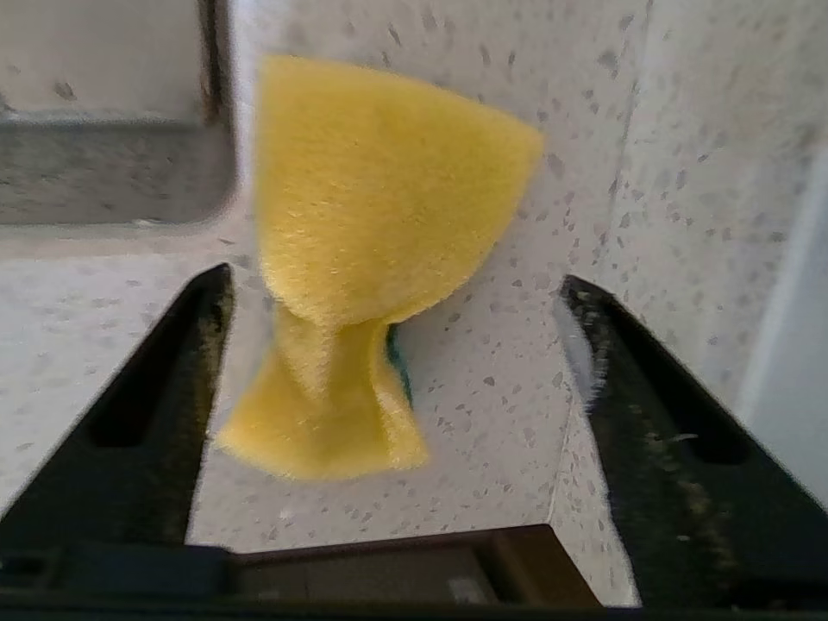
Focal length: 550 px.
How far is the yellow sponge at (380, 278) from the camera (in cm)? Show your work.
Real span ≈ 10.6 cm
Edges: (357, 476), (405, 77)
Apparent span = √((405 − 357)² + (476 − 77)²) = 402 px
Depth = focal length × real span ÷ apparent span = 550 × 10.6 ÷ 402 = 14.5 cm
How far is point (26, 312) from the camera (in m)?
0.15
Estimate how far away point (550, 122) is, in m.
0.15
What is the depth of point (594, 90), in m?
0.15
